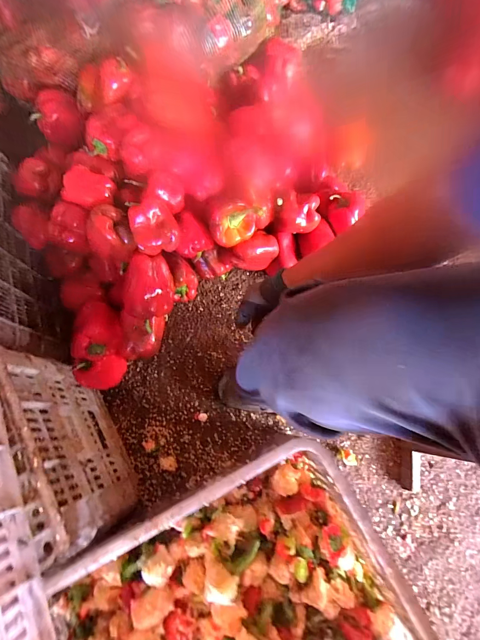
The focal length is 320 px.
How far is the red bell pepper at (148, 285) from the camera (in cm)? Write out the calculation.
Endpoints: (142, 253), (142, 318)
Physical span ≈ 13.2 cm
Apparent span = 318 - 253 = 65 px
Depth = focal length * physical span / apparent span = 320 * 13.2 / 65 = 65.0 cm
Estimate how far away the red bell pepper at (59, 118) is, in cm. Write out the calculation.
Endpoints: (60, 88), (60, 147)
Physical span ≈ 13.3 cm
Apparent span = 147 - 88 = 59 px
Depth = focal length * physical span / apparent span = 320 * 13.3 / 59 = 72.1 cm
